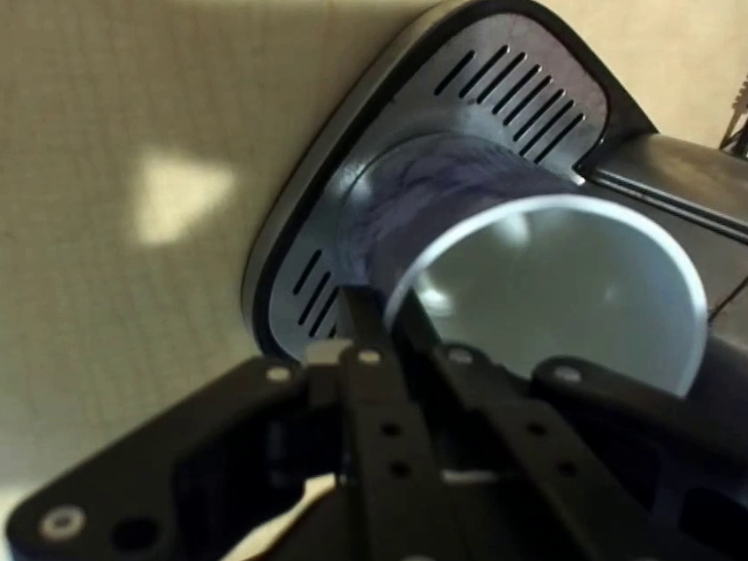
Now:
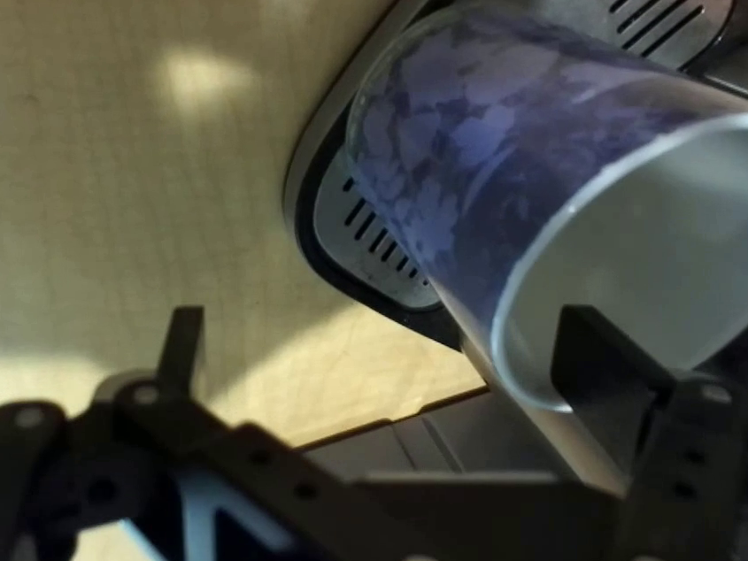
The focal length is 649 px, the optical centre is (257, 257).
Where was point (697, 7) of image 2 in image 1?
[579, 114]
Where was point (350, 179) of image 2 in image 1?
[303, 278]
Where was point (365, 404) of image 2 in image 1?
hidden
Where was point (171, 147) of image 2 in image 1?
[135, 268]
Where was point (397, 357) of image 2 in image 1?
hidden
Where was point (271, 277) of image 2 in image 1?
hidden
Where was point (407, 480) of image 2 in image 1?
on the gripper
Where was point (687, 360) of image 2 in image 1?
hidden
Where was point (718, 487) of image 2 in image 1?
on the gripper
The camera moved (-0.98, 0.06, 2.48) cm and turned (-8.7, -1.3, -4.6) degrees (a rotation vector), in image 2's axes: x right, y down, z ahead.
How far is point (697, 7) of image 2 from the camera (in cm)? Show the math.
In image 1: (579, 114)
Lens distortion: small
Without the rotation = (579, 114) rotated by (8.7, 1.3, 4.6) degrees = (627, 33)
Parallax in x = 627 − 697 = -70 px
Pixels from centre = 627 − 257 = 370 px
Depth = (focal length × move right − pixels from centre × move ahead) / parallax = (649 × (-0.98) − 370 × 2.48) / (-70) = (-636.02 − 917.6) / (-70) = -1553.62 / (-70) = 22.2 cm
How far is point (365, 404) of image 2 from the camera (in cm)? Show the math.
In image 1: hidden, so can't triangulate
Depth by eye ≈ 31.9 cm
